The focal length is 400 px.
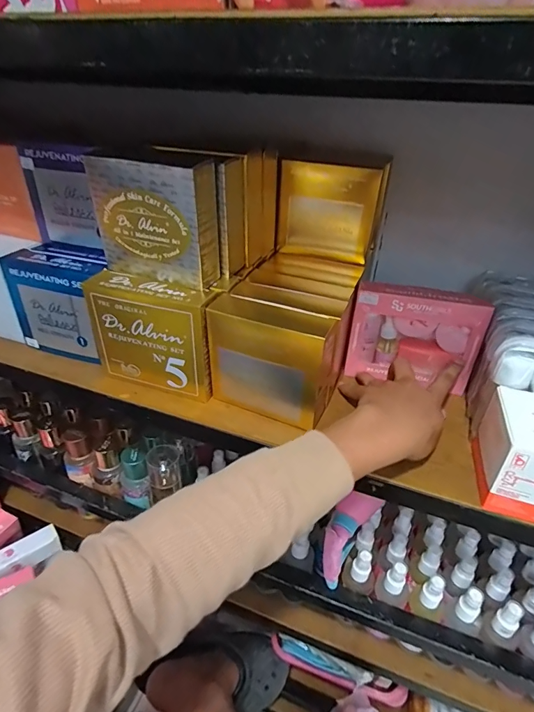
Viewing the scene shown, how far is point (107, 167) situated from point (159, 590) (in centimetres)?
35.1

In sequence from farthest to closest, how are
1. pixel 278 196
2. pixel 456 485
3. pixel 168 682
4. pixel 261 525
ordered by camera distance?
pixel 168 682, pixel 278 196, pixel 456 485, pixel 261 525

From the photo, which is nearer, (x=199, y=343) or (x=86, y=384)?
(x=199, y=343)

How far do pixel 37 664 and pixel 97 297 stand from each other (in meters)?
0.307

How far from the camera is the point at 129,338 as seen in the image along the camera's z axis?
1.402 ft

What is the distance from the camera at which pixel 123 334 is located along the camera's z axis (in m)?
0.430

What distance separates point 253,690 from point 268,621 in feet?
0.593

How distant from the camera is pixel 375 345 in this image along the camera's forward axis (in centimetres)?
49.1

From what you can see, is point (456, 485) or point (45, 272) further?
point (45, 272)

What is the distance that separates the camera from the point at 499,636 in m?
0.471

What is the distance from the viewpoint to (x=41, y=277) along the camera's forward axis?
45.7 cm

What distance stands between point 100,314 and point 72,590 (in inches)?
10.56

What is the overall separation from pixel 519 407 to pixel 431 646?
12.77 inches

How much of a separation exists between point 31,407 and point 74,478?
20.5cm

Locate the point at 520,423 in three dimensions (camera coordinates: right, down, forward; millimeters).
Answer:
(205, 54, 320)

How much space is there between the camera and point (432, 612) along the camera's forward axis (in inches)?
19.46

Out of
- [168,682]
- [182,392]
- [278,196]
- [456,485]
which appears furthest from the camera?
[168,682]

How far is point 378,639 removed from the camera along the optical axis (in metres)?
0.546

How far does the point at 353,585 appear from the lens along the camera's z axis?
0.520 metres

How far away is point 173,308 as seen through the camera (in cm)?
38.9

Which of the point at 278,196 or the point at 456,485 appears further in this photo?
the point at 278,196

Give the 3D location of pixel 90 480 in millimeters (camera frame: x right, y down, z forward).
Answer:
(-283, 199, 634)

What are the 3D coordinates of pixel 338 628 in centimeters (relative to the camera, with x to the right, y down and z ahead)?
(10.1, 38.5, 55.8)
